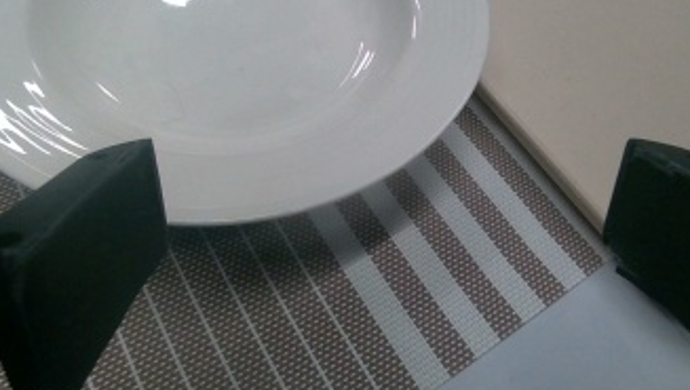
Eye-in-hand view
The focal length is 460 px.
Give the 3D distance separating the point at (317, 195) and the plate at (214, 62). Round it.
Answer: 4 inches
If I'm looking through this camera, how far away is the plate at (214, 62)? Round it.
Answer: 8 inches
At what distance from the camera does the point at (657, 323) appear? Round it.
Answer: 7 inches
